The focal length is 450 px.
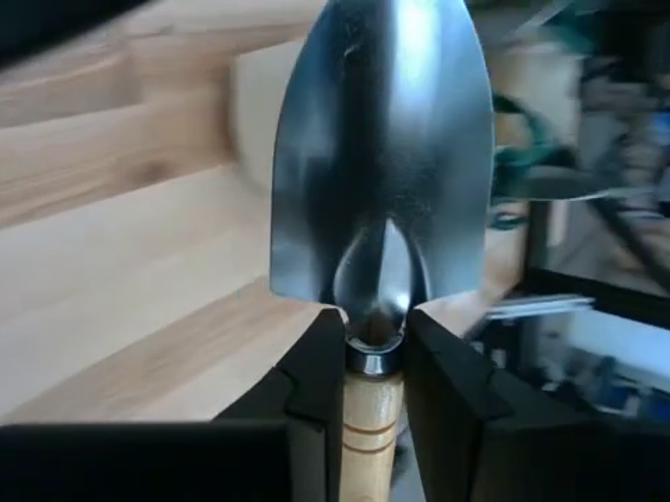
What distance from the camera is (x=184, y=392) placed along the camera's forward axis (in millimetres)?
329

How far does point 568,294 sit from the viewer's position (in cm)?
75.7

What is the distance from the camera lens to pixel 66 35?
228 mm

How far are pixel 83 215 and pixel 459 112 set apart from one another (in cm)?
22.9

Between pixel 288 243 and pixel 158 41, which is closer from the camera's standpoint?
pixel 288 243

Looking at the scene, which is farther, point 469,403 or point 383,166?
point 383,166

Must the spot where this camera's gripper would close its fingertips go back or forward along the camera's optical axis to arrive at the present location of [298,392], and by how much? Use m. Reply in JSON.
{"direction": "back", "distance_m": 0.043}

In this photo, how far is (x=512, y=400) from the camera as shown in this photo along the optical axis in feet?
0.205

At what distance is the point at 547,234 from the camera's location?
771 mm

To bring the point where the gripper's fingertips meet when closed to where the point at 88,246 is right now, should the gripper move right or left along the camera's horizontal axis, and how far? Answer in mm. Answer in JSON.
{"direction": "left", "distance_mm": 150}

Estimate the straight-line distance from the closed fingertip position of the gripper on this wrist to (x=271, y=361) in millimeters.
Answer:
303

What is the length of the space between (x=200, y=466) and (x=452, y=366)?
0.049 m

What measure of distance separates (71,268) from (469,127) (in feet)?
0.780

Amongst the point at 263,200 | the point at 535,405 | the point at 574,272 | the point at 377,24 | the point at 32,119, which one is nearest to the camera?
the point at 535,405

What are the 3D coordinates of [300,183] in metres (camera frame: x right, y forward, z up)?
(-0.007, 0.098, 0.015)

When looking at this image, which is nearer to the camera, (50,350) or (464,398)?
(464,398)

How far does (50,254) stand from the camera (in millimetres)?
242

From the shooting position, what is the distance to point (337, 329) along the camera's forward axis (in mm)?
91

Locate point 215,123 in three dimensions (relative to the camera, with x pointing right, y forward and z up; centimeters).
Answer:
(-8.1, 30.5, 8.6)

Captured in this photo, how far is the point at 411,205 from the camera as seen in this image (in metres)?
0.099

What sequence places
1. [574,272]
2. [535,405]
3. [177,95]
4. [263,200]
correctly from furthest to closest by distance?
[574,272] > [263,200] > [177,95] > [535,405]

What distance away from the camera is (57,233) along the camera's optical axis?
0.243m

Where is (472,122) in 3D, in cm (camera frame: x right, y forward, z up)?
(3.0, 9.8, 2.8)

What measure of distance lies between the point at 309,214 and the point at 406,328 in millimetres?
32

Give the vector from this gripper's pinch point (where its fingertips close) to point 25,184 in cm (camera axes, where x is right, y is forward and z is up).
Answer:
(-16.6, 11.7, 5.4)
